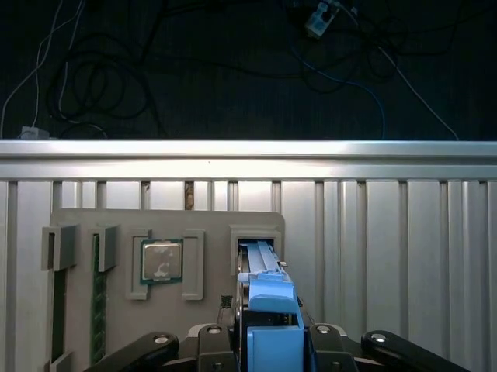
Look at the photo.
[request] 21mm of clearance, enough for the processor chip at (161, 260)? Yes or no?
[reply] No
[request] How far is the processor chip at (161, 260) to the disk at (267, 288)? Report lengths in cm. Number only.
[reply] 16.0
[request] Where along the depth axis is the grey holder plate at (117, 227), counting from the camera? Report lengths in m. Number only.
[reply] 0.266
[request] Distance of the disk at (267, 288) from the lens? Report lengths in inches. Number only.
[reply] 4.9
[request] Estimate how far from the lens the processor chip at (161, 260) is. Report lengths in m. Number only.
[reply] 0.260
